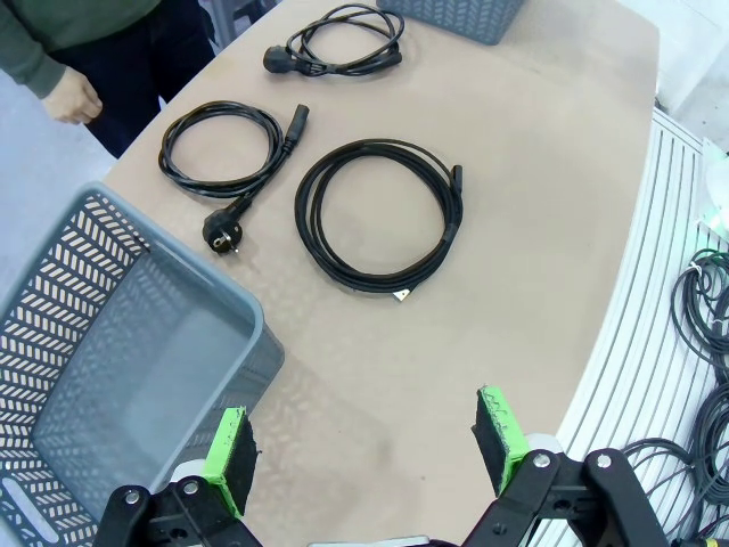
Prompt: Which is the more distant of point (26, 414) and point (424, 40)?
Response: point (424, 40)

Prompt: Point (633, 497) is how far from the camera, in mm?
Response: 75 millimetres

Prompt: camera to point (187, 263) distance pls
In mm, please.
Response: 294 millimetres

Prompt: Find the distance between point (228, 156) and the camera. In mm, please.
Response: 439 millimetres

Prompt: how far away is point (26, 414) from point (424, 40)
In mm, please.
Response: 686 millimetres

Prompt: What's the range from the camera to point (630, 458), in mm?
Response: 477 millimetres

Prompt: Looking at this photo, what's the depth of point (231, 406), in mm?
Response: 286 millimetres

